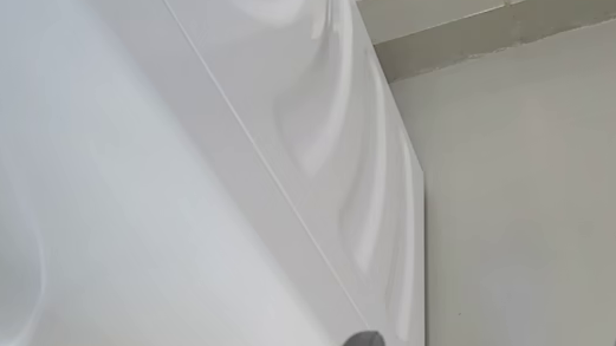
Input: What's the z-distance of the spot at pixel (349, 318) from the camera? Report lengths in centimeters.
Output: 39.1
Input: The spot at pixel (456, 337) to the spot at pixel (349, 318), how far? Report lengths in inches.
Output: 8.0
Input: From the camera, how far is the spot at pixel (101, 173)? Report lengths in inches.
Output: 12.0
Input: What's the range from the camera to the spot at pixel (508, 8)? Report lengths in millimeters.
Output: 906
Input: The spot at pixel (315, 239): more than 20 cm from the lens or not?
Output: yes
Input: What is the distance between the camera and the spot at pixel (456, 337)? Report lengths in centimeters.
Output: 54.6
